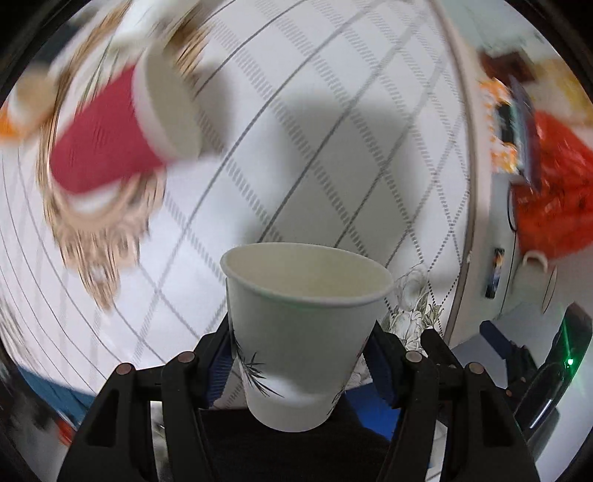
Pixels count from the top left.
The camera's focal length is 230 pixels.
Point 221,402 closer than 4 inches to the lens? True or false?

false

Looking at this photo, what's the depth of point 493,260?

10.2 inches

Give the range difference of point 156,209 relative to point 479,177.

-2.5 inches

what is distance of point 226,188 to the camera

6.5 inches

